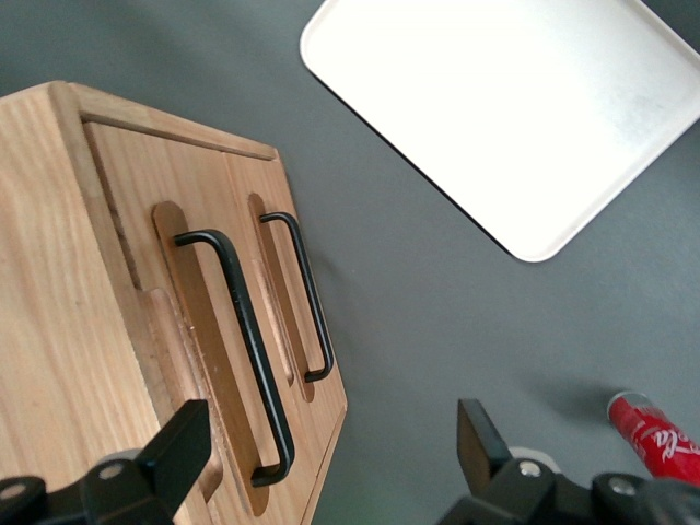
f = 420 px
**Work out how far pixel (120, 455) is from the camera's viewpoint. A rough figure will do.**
It's roughly 4 inches from the lens.

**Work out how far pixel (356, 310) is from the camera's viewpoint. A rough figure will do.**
It's roughly 21 inches from the lens.

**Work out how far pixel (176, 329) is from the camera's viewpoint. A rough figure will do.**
It's roughly 10 inches from the lens.

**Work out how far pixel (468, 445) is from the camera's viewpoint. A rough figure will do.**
It's roughly 5 inches from the lens.

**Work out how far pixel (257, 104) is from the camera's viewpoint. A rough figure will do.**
It's roughly 20 inches from the lens.

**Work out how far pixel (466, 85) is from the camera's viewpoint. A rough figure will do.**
It's roughly 18 inches from the lens.

